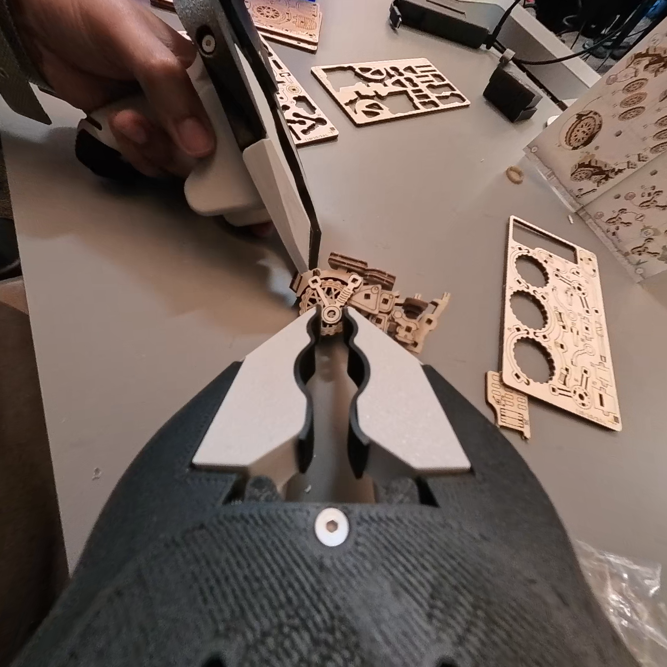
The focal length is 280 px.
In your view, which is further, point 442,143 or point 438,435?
point 442,143

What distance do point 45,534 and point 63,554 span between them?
11mm

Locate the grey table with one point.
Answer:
(144,306)

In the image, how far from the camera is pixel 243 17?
0.460 feet

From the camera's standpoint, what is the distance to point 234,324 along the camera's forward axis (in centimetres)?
16.6

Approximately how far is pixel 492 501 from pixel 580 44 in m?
2.202

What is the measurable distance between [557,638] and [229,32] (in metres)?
0.205

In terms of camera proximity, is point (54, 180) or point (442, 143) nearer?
point (54, 180)

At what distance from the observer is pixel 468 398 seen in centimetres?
17.8

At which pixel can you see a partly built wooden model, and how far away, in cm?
(375, 299), 15.7 cm

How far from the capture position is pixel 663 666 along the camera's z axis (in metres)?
0.128

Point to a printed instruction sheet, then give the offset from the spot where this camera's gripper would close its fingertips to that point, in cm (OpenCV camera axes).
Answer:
(620, 108), offset (24.6, -17.8, 8.7)

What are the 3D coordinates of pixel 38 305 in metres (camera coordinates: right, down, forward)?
(-0.156, -0.015, 0.148)

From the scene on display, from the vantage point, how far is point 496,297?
21.7 centimetres

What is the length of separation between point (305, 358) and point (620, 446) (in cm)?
22.7

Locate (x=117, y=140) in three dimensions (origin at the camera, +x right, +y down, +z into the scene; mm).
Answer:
(-120, -108, 156)

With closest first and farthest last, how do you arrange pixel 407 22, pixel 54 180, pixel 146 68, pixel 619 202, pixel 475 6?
pixel 146 68
pixel 54 180
pixel 619 202
pixel 407 22
pixel 475 6

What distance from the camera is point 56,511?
0.399ft

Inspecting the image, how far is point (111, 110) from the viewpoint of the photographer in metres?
0.156

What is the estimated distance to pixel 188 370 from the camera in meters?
0.151
